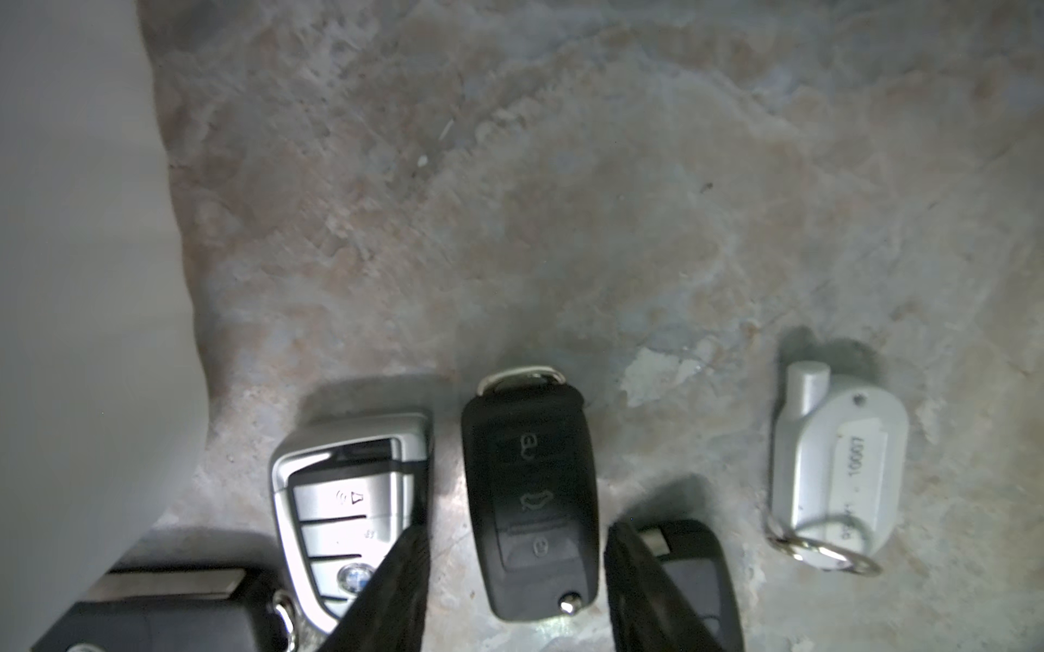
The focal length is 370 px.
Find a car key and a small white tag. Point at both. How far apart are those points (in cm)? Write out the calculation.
Car key: at (531, 486), depth ≈ 9.0 cm
Small white tag: at (836, 468), depth ≈ 9.5 cm
Difference in the image plane ≈ 8.0 cm
Depth difference = 9.5 - 9.0 = 0.5 cm
Total distance = sqrt(difference in the image plane^2 + depth difference^2) = sqrt(8.0^2 + 0.5^2) = 8.0 cm
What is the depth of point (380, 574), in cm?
7.5
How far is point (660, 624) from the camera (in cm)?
6.2
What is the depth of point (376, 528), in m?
0.10
